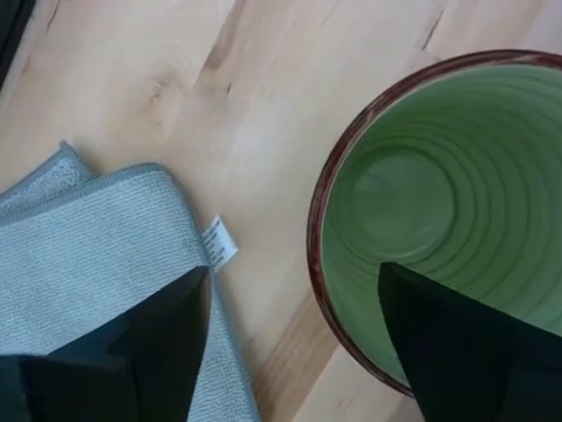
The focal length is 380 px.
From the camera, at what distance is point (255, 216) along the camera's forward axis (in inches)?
7.82

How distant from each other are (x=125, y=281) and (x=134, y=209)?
0.038 meters

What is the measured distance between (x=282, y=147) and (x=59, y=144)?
0.386ft

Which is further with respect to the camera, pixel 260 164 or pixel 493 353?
pixel 260 164

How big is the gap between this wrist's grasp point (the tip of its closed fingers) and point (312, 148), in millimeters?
100

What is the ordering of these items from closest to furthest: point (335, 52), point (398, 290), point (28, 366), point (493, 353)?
point (28, 366)
point (493, 353)
point (398, 290)
point (335, 52)

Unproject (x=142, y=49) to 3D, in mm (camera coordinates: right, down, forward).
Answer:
(-72, -84, 193)

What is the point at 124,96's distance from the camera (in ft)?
0.641

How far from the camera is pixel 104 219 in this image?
19.0 cm

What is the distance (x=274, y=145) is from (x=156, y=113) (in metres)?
0.065

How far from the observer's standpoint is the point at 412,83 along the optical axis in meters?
0.089

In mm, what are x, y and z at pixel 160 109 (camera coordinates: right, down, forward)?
(-63, -53, 195)

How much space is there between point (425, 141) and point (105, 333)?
15.6 centimetres

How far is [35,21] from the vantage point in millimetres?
193

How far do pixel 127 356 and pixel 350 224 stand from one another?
0.147m

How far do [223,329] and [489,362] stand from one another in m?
0.149

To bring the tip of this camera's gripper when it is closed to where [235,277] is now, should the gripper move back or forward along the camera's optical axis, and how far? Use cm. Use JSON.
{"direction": "forward", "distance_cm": 9.2}

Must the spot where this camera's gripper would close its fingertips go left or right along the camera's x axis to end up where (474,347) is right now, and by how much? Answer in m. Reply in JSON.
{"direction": "right", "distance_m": 0.030}

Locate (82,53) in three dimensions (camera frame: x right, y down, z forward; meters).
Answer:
(-0.105, -0.083, 0.194)

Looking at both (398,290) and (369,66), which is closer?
(398,290)

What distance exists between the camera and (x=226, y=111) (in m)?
0.194

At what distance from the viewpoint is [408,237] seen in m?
0.193

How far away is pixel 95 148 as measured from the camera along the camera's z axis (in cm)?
19.8

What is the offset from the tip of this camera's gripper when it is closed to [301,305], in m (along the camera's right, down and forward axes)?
(0.007, 0.030, 0.092)

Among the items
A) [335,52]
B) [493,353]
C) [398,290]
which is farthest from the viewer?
[335,52]

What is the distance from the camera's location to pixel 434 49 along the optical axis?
18.8cm
